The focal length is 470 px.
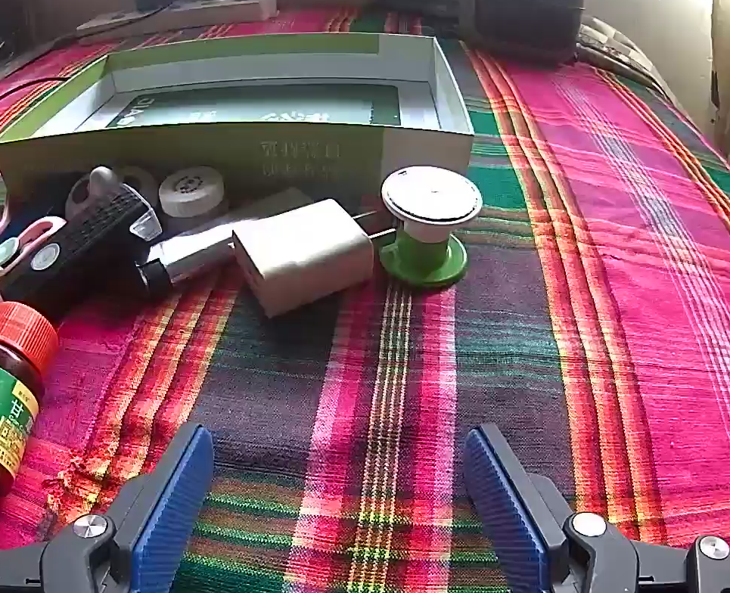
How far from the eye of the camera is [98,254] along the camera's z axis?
0.480 ft

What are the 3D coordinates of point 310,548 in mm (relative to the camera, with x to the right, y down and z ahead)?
(-13, 62, 102)

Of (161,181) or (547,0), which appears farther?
(547,0)

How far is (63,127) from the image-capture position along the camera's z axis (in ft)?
0.789

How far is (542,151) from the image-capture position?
247 millimetres

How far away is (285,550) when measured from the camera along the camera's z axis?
102 mm

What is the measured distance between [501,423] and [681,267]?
13.5 centimetres

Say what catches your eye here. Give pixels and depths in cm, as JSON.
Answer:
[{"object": "white charger", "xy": [299, 257], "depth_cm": 14.6}, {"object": "open green-and-white box", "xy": [231, 144], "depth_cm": 18.4}, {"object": "green-and-white spool", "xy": [428, 231], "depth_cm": 15.1}, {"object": "red cap", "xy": [20, 332], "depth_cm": 11.3}]

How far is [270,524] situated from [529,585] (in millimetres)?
67

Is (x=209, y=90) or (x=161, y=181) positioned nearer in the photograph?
(x=161, y=181)

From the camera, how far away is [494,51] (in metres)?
0.392

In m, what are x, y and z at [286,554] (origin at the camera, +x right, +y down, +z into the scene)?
(-0.019, 0.063, 0.101)

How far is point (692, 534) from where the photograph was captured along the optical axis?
10.1 cm

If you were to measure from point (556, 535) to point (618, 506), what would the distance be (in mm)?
59

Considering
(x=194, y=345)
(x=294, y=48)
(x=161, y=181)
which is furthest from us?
(x=294, y=48)

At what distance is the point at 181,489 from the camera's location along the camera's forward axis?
0.087 metres

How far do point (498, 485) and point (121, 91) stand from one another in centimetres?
35.8

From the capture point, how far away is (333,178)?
0.196 metres
